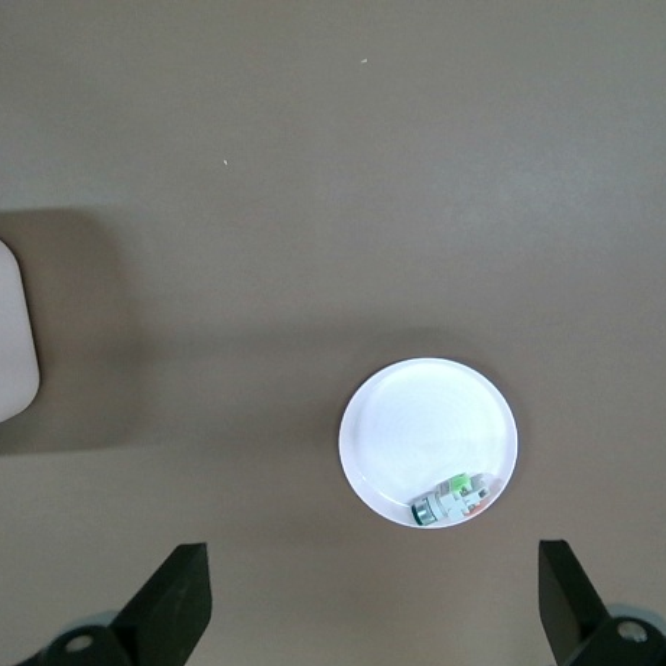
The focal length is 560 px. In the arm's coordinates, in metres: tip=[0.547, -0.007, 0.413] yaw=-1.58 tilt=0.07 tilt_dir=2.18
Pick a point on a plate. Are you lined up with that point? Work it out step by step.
Plate: pixel (428, 422)
Spot straight below the gripper: (420, 342)
Offset right in the picture: about 0.008 m
Offset up in the picture: about -0.085 m
Picture right, in the arm's axes = (cos(yaw), sin(yaw)) = (cos(-1.58), sin(-1.58)) = (-0.009, -1.000)
Picture up, in the arm's axes = (-sin(yaw), cos(yaw)) = (1.000, -0.009)
Move = offset right * picture right + offset up * picture up = 0.008 * (-0.009, -1.000) + (-0.085) * (1.000, -0.009) = (-0.085, -0.007) m
Target = tip + move = (0.547, -0.007) + (-0.085, -0.007) = (0.462, -0.014) m
Distance to move = sqrt((-0.085)^2 + (-0.007)^2) = 0.085 m
Lined up (within 0.02 m)? 0.085 >= 0.02, so no
